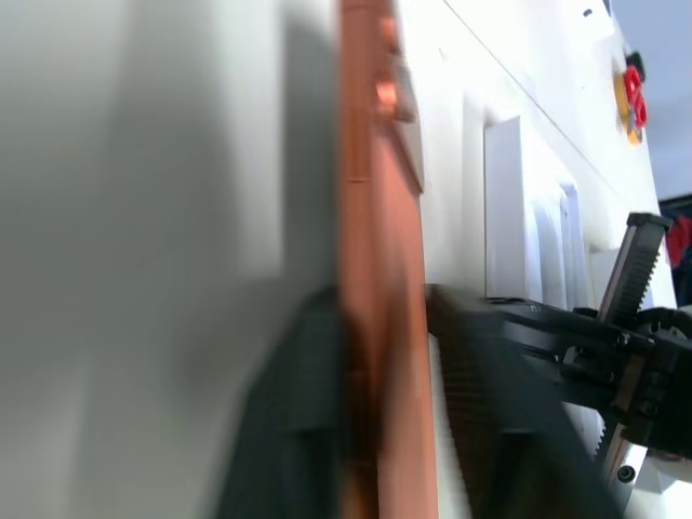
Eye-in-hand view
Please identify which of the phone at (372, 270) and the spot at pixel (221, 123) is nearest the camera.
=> phone at (372, 270)
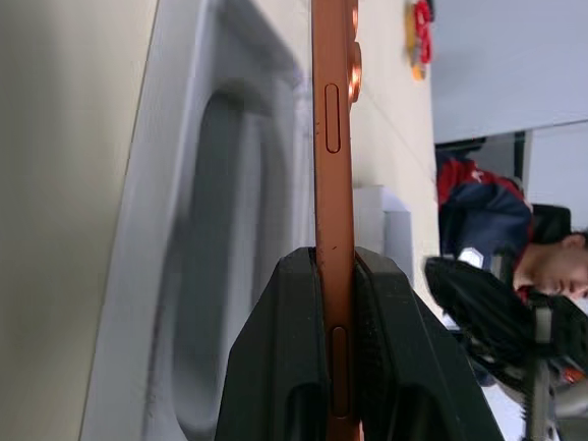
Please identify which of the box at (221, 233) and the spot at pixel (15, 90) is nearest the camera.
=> spot at pixel (15, 90)
